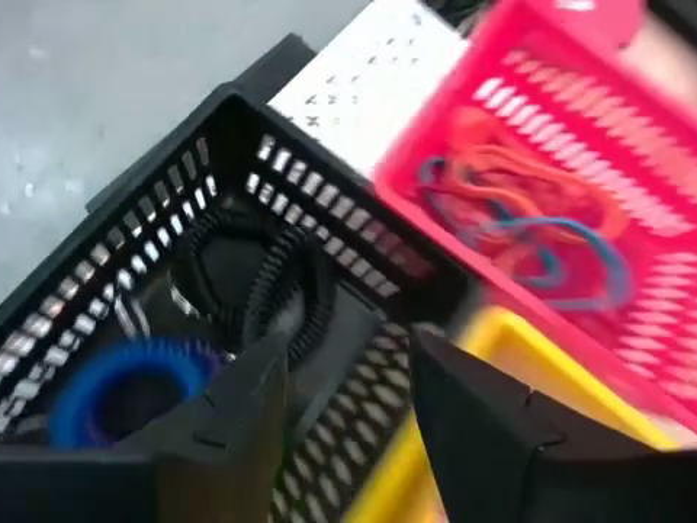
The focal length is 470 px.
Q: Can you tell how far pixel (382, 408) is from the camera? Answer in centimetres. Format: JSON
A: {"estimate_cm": 15.2}
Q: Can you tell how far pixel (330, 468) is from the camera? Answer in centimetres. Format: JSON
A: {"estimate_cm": 15.0}
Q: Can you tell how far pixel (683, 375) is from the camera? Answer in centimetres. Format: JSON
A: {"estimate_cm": 18.9}
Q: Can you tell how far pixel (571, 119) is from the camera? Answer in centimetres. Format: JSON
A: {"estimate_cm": 21.8}
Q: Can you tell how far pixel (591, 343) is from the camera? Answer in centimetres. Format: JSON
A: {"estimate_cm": 16.3}
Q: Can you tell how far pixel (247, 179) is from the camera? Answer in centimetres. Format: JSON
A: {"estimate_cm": 18.0}
